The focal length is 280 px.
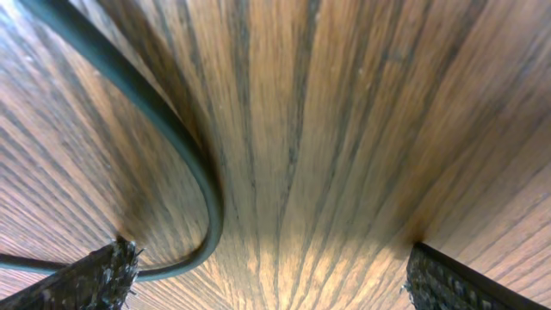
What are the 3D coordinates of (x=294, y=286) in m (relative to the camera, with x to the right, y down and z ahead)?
(0.010, 0.063, 0.131)

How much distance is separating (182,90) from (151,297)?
140 millimetres

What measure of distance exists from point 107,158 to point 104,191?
1.5 cm

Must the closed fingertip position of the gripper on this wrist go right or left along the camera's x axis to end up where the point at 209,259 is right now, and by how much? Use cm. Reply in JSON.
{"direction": "left", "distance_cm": 2.4}

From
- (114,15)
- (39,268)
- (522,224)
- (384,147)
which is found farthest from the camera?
(39,268)

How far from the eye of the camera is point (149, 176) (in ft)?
0.225

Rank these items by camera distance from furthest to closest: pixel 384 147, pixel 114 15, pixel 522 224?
pixel 522 224
pixel 384 147
pixel 114 15

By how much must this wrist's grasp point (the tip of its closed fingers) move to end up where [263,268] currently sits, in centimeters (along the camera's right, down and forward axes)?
(-0.4, 1.2, 2.0)

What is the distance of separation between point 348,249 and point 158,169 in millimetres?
71

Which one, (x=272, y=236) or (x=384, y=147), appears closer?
(x=384, y=147)

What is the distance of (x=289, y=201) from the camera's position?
3.02 inches

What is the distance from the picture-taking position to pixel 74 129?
2.25 inches

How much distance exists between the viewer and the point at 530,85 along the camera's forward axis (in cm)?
4.9

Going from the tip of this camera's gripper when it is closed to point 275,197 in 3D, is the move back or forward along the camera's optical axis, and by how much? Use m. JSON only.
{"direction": "back", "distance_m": 0.020}

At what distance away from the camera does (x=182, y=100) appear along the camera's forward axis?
52 mm

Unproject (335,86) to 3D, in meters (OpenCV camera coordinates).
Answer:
(0.011, -0.012, 0.049)

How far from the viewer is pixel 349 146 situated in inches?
2.39

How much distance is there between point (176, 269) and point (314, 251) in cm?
5.5

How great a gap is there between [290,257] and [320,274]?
23 millimetres

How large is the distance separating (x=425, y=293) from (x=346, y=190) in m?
0.045

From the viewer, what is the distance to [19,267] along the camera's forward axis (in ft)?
0.364

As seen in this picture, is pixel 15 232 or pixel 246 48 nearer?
pixel 246 48

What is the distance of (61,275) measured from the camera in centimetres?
6.6

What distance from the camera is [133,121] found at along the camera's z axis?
0.056m

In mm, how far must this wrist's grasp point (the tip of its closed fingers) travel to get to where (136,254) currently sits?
50

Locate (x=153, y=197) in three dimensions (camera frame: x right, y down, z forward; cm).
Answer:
(-3.2, 1.2, 7.6)

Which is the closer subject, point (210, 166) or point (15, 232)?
point (210, 166)
